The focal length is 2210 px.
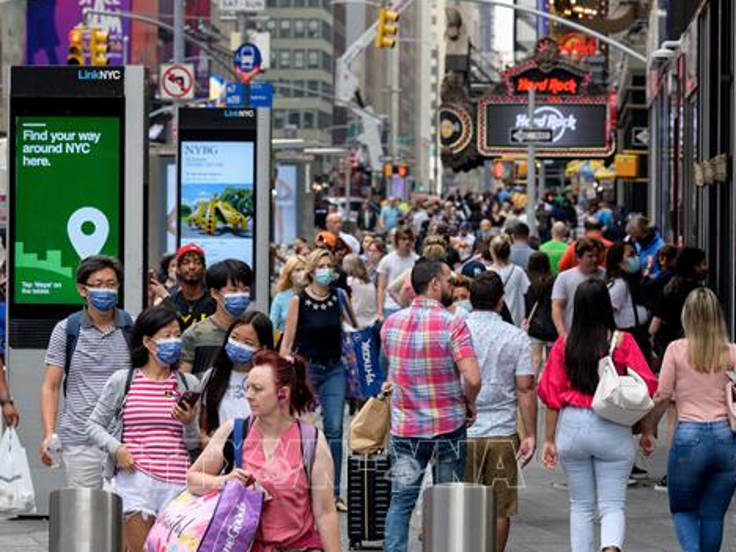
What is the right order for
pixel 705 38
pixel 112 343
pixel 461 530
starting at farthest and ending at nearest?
pixel 705 38 > pixel 112 343 > pixel 461 530

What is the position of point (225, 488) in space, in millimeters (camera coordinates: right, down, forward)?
(-485, 723, 7535)

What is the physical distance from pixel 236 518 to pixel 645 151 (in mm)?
41070

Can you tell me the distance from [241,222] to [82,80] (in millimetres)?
5818

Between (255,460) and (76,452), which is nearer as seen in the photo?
(255,460)

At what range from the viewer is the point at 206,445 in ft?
28.0

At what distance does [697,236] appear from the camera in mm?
23303

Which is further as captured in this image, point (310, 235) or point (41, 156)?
point (310, 235)

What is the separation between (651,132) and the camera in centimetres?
4119

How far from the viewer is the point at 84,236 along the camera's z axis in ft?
45.9

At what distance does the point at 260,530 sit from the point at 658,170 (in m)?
30.6

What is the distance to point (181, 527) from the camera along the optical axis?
7.55 meters

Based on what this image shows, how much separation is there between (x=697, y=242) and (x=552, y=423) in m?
12.2

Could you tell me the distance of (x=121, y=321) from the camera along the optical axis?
36.6ft

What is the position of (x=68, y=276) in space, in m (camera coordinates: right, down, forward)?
(-1.89, 0.00, 13.93)

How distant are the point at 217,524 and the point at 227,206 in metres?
12.4

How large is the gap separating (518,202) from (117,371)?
52.8m

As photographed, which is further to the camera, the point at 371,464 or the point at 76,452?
the point at 371,464

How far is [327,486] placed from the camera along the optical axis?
7740 millimetres

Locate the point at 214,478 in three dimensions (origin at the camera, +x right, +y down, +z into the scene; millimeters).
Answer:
(-535, 707, 7718)

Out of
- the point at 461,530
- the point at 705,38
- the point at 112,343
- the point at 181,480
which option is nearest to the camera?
the point at 461,530

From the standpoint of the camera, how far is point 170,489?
932 centimetres

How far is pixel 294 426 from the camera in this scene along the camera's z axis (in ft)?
25.7
